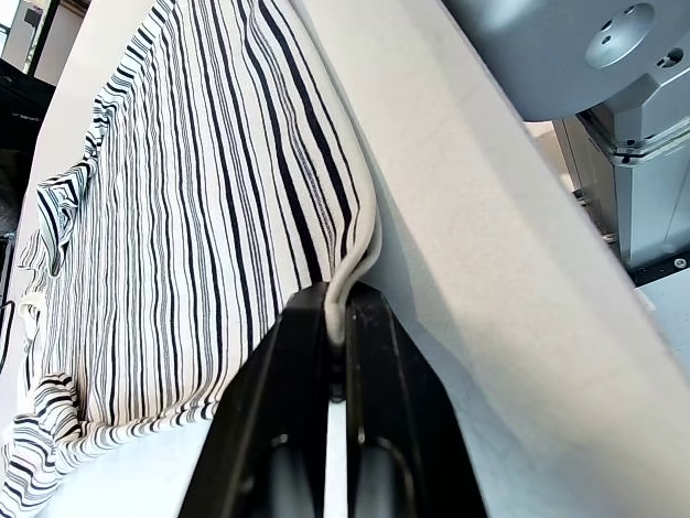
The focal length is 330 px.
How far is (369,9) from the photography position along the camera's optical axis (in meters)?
0.132

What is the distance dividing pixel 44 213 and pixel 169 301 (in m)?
0.300

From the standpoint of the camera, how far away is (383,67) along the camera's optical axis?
121mm

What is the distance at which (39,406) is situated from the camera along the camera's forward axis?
0.236 meters

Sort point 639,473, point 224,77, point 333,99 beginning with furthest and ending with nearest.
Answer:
point 224,77 > point 333,99 > point 639,473

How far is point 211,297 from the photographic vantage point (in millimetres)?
147

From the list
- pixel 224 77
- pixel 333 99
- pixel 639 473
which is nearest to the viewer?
pixel 639 473

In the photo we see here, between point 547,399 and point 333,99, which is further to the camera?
point 333,99

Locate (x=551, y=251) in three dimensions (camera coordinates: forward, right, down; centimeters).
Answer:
(7.7, 4.7, -0.2)

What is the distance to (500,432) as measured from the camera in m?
0.075

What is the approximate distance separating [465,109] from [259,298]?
3.57 inches

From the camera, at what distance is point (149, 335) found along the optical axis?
176 millimetres

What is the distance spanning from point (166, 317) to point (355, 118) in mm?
132

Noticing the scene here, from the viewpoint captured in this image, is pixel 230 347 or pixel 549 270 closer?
pixel 549 270

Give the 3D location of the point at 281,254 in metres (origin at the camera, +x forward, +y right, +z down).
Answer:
(0.120, -0.023, -0.002)

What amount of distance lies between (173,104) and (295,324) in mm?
219

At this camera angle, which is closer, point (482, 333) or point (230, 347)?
point (482, 333)

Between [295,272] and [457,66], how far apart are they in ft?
0.262

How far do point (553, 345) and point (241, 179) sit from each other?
13.4 centimetres

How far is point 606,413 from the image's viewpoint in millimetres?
68

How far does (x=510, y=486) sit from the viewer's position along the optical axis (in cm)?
7.3

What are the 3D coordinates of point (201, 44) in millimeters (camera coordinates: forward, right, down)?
(218, -90, -134)

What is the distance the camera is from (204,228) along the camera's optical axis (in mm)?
166
